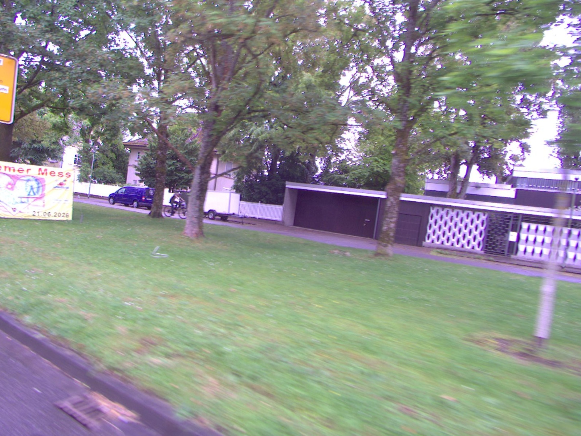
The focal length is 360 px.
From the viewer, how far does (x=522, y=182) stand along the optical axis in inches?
1091

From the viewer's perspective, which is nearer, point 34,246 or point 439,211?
point 34,246

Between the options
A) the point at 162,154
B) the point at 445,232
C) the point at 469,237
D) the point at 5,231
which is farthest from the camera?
the point at 445,232

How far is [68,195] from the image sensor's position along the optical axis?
12.4m

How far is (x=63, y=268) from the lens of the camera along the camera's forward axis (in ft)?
19.5

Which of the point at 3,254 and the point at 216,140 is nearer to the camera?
the point at 3,254

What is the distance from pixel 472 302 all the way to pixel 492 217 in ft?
71.6

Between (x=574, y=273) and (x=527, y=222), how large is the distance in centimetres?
943

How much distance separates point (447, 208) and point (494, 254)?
14.2 feet

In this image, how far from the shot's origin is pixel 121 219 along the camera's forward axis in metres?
14.9

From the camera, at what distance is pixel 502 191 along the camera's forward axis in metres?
28.1

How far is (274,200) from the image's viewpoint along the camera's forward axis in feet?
98.2

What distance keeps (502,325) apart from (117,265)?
6.57 metres

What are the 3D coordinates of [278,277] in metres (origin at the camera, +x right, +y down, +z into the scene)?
(-0.24, 1.15, 7.23)

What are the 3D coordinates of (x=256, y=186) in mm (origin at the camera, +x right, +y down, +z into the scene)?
(-2857, -2486, 29502)

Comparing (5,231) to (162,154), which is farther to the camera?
(162,154)

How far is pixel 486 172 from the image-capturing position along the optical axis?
95.3ft

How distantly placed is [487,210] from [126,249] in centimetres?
2211

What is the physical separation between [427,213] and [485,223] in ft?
11.1

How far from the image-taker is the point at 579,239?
21.4 metres

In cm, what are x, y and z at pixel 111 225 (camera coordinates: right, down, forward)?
(-648, 24, 1260)

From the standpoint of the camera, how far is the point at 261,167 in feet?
102

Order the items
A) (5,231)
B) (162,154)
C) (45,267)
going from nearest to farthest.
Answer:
1. (45,267)
2. (5,231)
3. (162,154)
